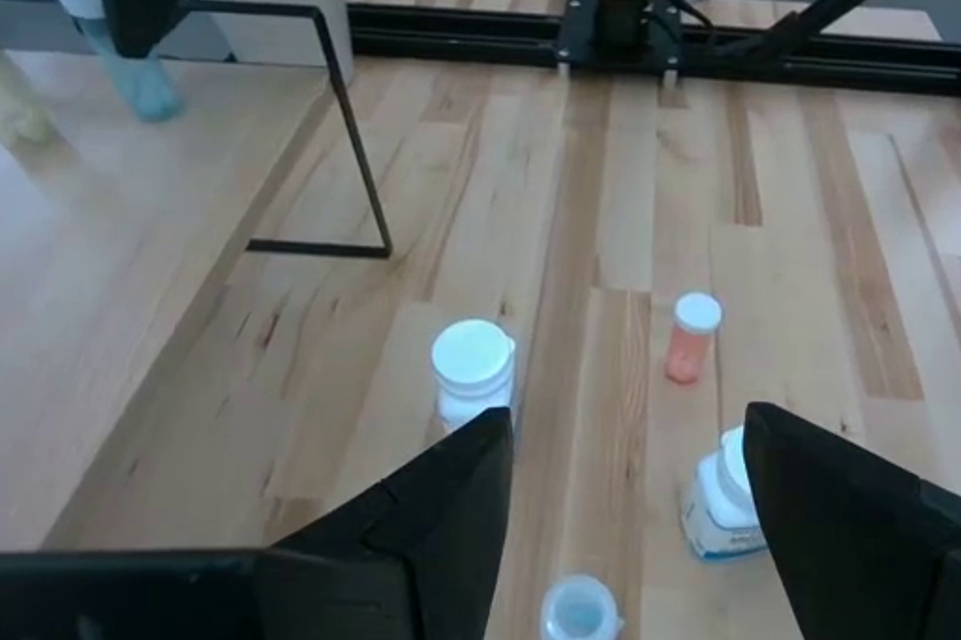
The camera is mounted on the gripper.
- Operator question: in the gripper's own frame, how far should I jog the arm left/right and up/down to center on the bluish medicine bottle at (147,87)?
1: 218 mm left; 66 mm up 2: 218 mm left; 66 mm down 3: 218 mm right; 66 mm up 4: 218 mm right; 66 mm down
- 1: 218 mm left; 66 mm up
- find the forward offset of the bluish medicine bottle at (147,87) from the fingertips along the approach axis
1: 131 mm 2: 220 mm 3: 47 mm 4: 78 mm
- 2: 220 mm
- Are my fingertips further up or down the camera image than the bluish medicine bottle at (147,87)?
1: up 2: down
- 2: down
